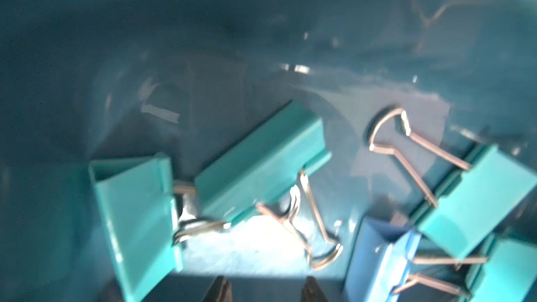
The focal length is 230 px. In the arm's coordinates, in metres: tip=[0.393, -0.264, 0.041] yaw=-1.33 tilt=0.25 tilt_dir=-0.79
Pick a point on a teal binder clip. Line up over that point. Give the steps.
Teal binder clip: pixel (480, 193)
Spot straight below the gripper: (255, 249)
Error right in the image ≈ 0.113 m
Error up in the image ≈ 0.023 m
Image right, in the arm's axes = (cos(yaw), sin(yaw)) = (cos(-1.33), sin(-1.33)) = (0.238, -0.971)
Image up, in the arm's axes = (-sin(yaw), cos(yaw)) = (0.971, 0.238)
Move = error right × image right + error up × image up = 0.113 × (0.238, -0.971) + 0.023 × (0.971, 0.238) = (0.049, -0.104) m
New position = tip + move = (0.393, -0.264) + (0.049, -0.104) = (0.442, -0.368) m
Length of the move = √(0.049² + (-0.104)²) = 0.115 m
Lined up to begin with (within 0.02 m)? 0.115 ≥ 0.02, so no
